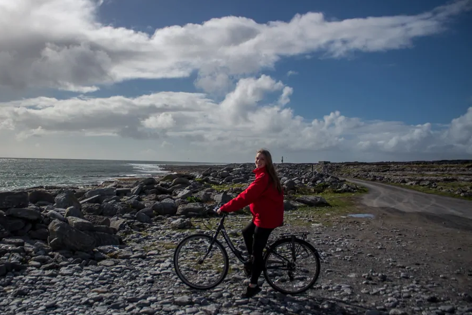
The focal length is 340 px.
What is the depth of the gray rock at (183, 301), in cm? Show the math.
Edges: (174, 302), (191, 298)
Real size ≈ 37.0 cm
Apparent size = √((191 - 174)² + (302 - 298)²) = 17 px
Distance = focal length · real size / apparent size = 340 · 37.0 / 17 = 740.0 cm
